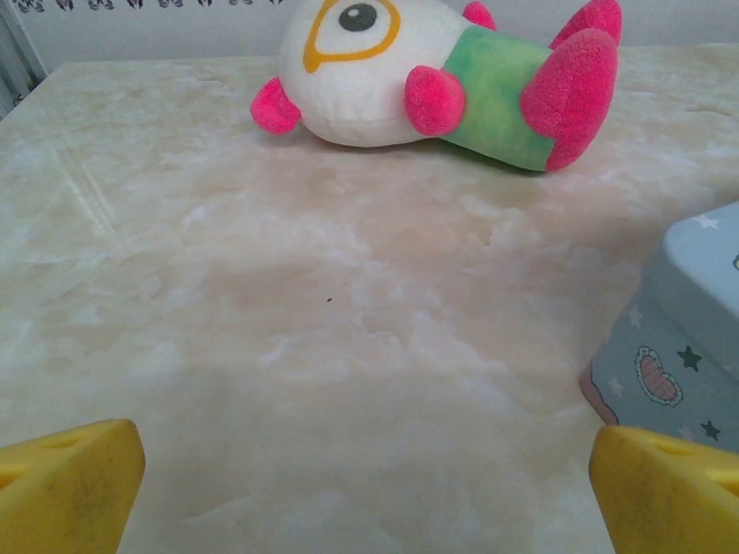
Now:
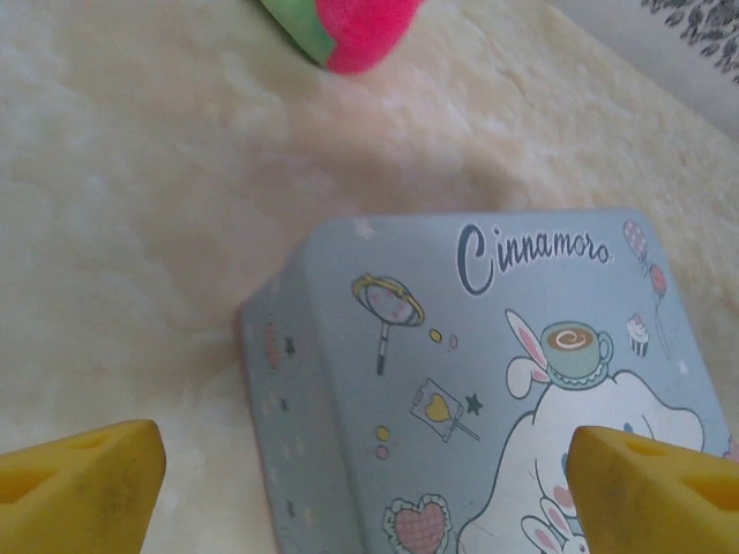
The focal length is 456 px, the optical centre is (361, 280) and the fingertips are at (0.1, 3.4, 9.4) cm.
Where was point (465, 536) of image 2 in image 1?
out of view
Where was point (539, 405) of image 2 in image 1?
out of view
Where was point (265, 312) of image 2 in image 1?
[631, 349]
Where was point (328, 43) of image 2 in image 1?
[547, 145]
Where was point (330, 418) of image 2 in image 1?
out of view
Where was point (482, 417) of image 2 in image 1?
out of view
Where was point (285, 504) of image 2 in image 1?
out of view
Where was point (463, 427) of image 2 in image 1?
out of view
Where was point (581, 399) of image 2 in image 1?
out of view
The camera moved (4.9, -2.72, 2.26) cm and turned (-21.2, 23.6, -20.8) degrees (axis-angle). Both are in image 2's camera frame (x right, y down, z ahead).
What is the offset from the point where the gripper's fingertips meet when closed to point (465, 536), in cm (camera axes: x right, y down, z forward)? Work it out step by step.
Match in image 1: out of view, so can't triangulate
Depth by eye ≈ 11.3 cm
Right of the camera = (x - centre x) · depth / focal length = (465 - 361) · 11.3 / 456 = 2.6 cm
Down from the camera = (y - centre y) · depth / focal length = (536 - 280) · 11.3 / 456 = 6.3 cm
From the fingertips = (right, down, depth) - fingertips = (2.6, 6.3, 11.3) - (0.1, 3.4, 9.4) = (2.5, 2.9, 1.9) cm
Is that point where the fingertips would close? no
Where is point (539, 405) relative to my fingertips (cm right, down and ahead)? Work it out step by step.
Match in image 1: out of view, so can't triangulate
Depth by eye ≈ 13.7 cm
Right of the camera = (x - centre x) · depth / focal length = (539 - 361) · 13.7 / 456 = 5.3 cm
Down from the camera = (y - centre y) · depth / focal length = (405 - 280) · 13.7 / 456 = 3.8 cm
From the fingertips = (right, down, depth) - fingertips = (5.3, 3.8, 13.7) - (0.1, 3.4, 9.4) = (5.2, 0.4, 4.3) cm
Is that point where the fingertips would close? no
